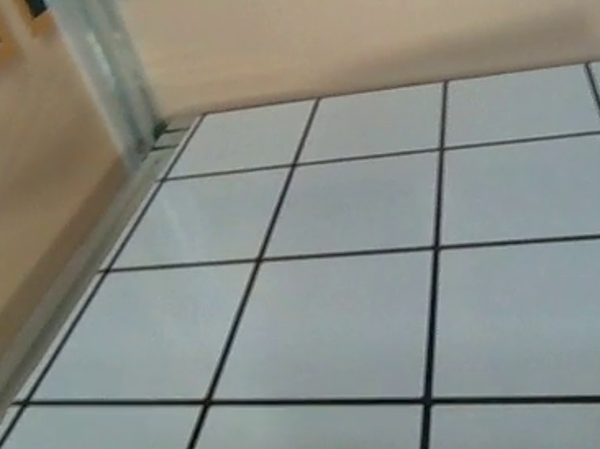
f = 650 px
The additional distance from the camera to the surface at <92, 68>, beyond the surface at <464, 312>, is 25.3 centimetres.
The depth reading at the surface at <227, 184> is 45.2 centimetres.
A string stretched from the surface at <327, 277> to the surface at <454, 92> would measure 20.7 centimetres.
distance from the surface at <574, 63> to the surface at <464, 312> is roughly 26.4 centimetres
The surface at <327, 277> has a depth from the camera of 34.4 centimetres.
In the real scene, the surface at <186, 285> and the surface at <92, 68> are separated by 26.7 centimetres, point to point.
